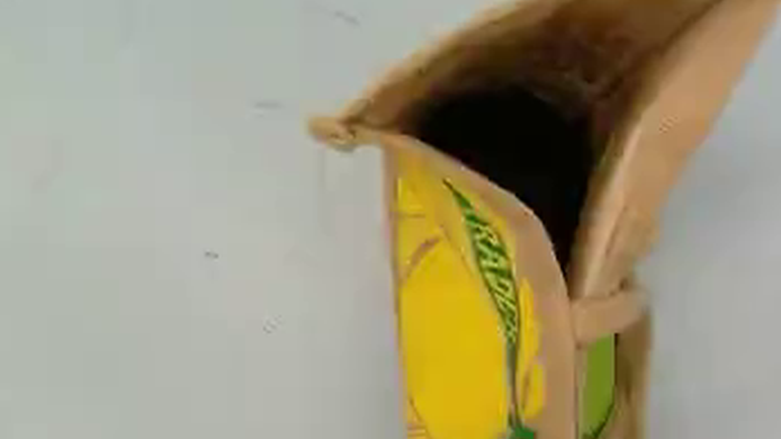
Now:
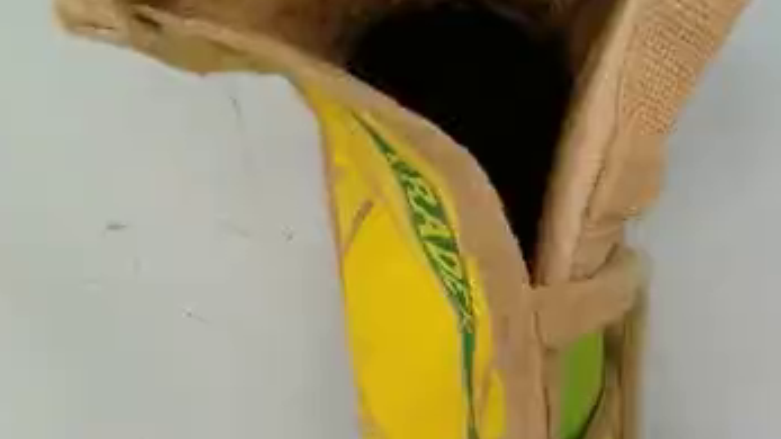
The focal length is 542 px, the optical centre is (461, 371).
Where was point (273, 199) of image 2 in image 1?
[346, 236]
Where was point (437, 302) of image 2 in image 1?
[490, 317]
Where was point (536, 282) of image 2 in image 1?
[571, 300]
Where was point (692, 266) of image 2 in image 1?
[693, 305]
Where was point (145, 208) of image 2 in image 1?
[241, 239]
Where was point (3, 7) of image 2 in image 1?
[141, 76]
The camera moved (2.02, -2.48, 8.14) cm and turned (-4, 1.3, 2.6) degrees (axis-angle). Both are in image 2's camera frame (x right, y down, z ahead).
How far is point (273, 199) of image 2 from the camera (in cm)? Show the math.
In image 1: (346, 236)
Lens distortion: small
With the camera's turn undone = (346, 236) rotated by (4, -1.3, -2.6) degrees = (324, 200)
Parallax in x = 324 - 273 = 51 px
Pixels from centre = 324 - 461 = -137 px
Depth = (focal length * move right - pixels from centre * move ahead) / parallax = (542 * 2.02 - (-137) * 8.14) / 51 = (1094.84 - (-1115.18)) / 51 = 2210.02 / 51 = 43.3 cm
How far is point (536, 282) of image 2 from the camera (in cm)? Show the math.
In image 1: (571, 300)
Lens distortion: small
With the camera's turn undone = (571, 300) rotated by (4, -1.3, -2.6) degrees = (555, 257)
Parallax in y = 257 - 282 = -25 px
Pixels from centre = 257 - 371 = -114 px
Depth = (focal length * move down - pixels from centre * move ahead) / parallax = (542 * (-2.48) - (-114) * 8.14) / (-25) = (-1344.16 - (-927.96)) / (-25) = -416.2 / (-25) = 16.6 cm
